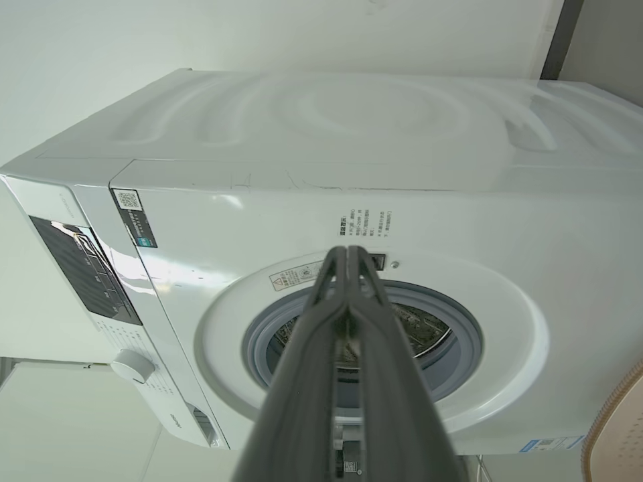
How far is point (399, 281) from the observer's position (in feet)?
1.252

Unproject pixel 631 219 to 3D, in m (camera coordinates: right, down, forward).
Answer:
(0.296, -0.021, 0.290)

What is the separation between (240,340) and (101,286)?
17.9 centimetres

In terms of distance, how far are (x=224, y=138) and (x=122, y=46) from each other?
2.021 feet

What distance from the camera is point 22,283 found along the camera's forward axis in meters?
1.273

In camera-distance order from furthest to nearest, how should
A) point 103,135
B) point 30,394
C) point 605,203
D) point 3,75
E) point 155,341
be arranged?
point 30,394, point 3,75, point 155,341, point 103,135, point 605,203

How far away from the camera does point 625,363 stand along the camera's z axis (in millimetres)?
438

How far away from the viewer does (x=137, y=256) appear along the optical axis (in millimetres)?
350

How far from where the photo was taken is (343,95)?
1.779 feet

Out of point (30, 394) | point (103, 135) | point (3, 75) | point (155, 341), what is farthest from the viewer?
point (30, 394)

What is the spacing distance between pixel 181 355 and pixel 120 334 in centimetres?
8.3

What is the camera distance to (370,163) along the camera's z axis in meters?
0.327

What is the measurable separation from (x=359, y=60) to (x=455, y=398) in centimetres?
73.9

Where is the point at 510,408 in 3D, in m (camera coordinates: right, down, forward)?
(0.311, 0.277, 0.521)

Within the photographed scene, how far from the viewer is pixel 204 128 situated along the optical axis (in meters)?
0.401

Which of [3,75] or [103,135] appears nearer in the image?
[103,135]

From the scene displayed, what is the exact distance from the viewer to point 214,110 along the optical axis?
45.6 centimetres

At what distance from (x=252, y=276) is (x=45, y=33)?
0.841m

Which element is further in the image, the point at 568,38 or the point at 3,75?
the point at 3,75

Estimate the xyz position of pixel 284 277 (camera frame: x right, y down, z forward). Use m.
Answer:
(-0.043, 0.041, 0.384)

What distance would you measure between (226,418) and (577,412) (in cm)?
60.5

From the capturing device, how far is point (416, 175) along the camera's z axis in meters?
0.307

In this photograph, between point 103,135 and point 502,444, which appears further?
point 502,444
